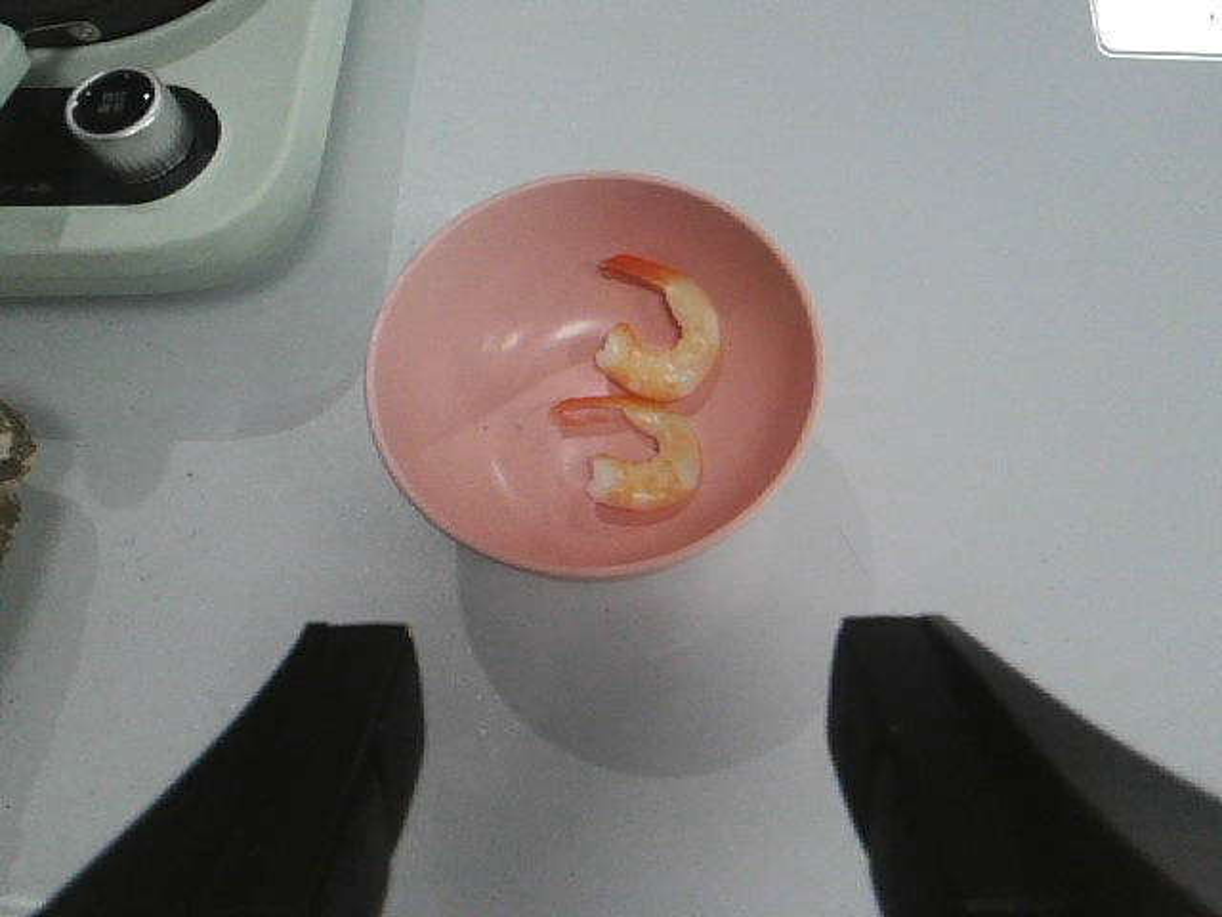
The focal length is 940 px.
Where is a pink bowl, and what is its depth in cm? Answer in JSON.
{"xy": [489, 329], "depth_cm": 32.1}
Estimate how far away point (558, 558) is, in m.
0.289
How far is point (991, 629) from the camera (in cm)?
29.6
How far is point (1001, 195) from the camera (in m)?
0.365
